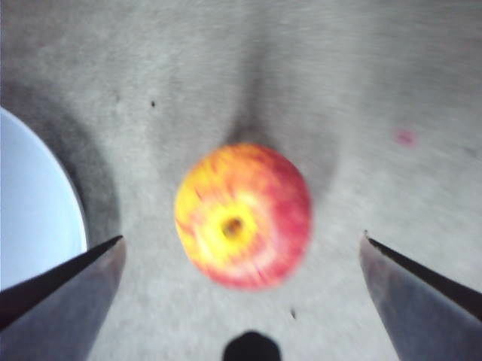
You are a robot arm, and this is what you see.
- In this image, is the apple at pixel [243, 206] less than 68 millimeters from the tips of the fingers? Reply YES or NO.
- YES
